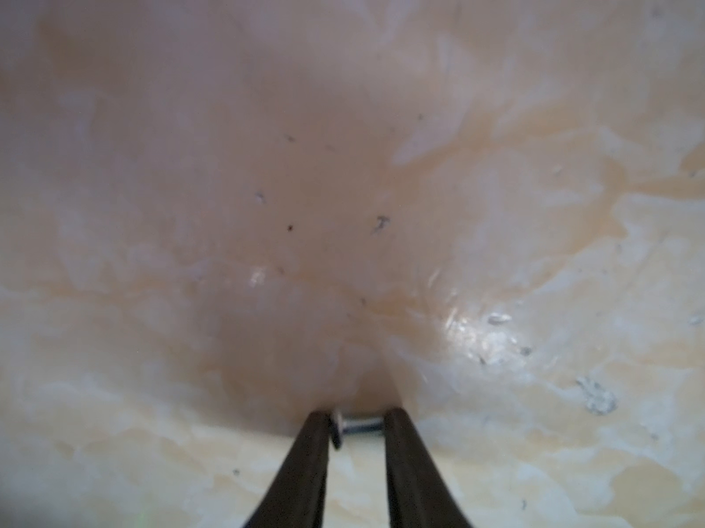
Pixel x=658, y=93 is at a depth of 0.065 metres.
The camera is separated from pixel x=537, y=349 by 0.087 metres.
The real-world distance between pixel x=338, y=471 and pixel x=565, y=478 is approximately 0.078 metres.
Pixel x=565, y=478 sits 0.102 metres from the camera.
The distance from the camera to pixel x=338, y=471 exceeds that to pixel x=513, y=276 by 0.024 metres.
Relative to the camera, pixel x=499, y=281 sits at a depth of 0.080 metres.
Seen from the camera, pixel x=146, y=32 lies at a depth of 0.064 metres.
